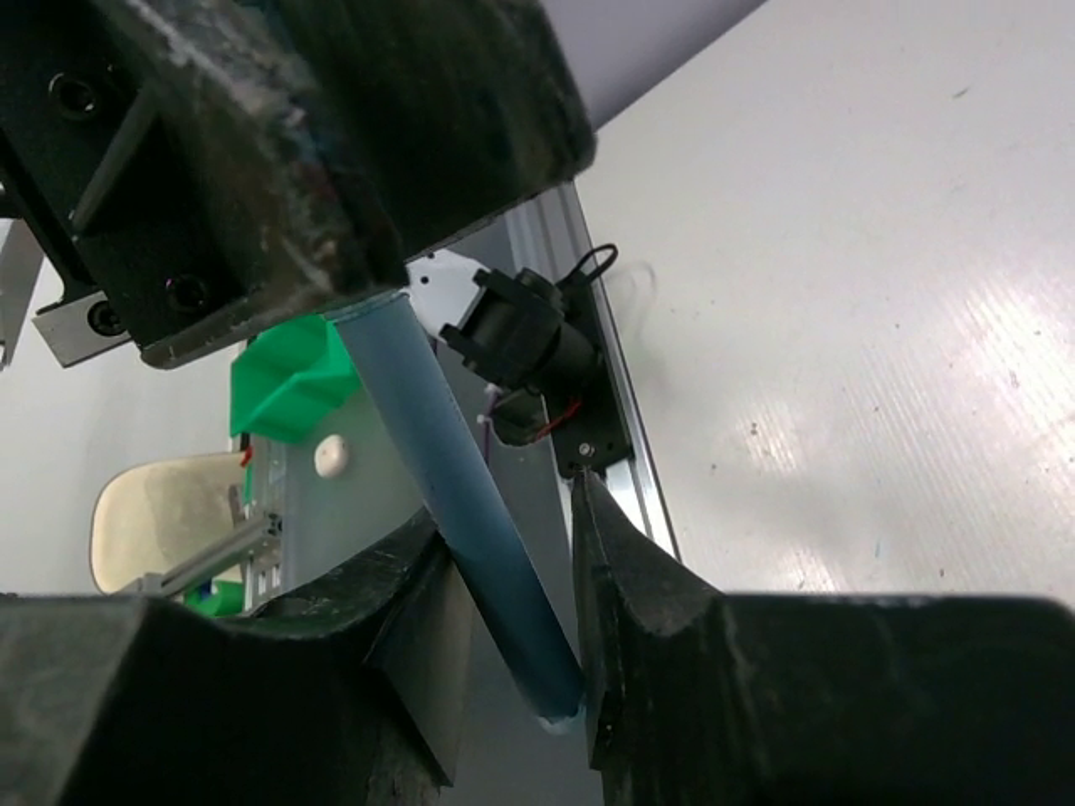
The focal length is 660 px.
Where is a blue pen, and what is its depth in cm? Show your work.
Position in the image: (462, 487)
Opposite edges: (438, 522), (498, 493)
Size in the image = sqrt((498 - 438)**2 + (522 - 493)**2) = 67 px
True size ~ 1.0 cm
Distance from the camera = focal length * true size / size in the image = 660 * 1.0 / 67 = 9.9 cm
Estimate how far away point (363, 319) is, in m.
0.09
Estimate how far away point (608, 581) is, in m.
0.08
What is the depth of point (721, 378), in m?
0.52
